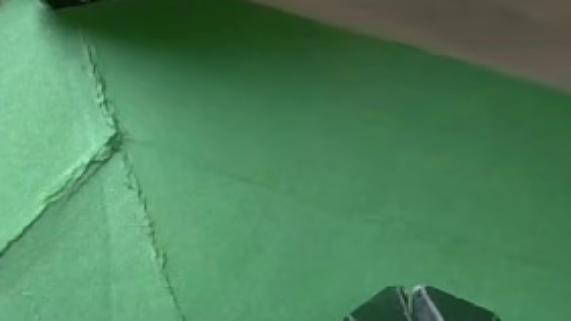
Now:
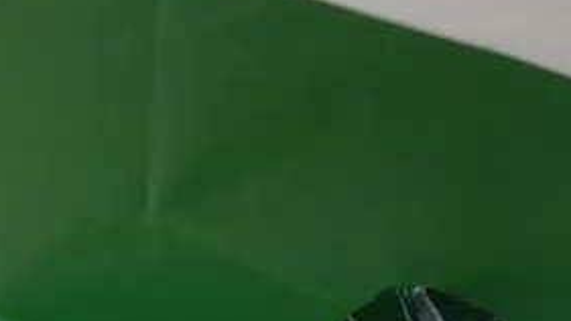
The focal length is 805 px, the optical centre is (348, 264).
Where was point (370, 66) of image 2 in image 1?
moved
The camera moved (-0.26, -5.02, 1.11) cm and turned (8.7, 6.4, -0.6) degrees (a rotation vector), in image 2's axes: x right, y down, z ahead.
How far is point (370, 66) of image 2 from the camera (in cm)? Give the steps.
In image 1: it moved, so can't triangulate
Estimated depth ≈ 8.8 cm
